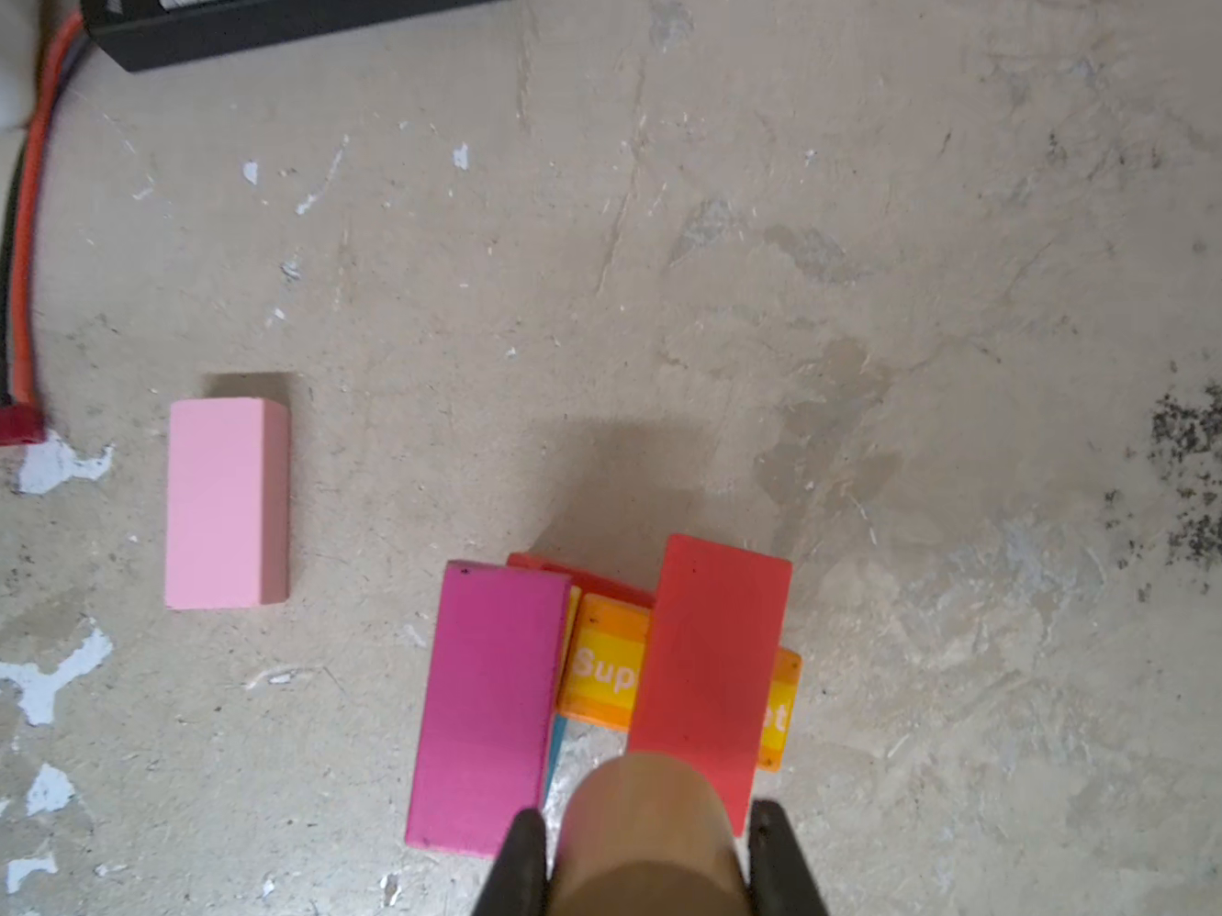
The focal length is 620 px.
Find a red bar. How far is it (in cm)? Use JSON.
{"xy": [710, 653], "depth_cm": 14.2}
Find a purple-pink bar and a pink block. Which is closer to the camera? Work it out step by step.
Purple-pink bar: at (487, 702), depth ≈ 14.0 cm
Pink block: at (226, 502), depth ≈ 18.8 cm
Depths: 14.0 < 18.8
Closer to the camera: purple-pink bar
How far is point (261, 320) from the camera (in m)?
0.208
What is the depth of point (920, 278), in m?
0.211
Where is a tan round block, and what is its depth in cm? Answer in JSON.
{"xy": [648, 910], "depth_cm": 7.4}
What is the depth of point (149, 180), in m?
0.211
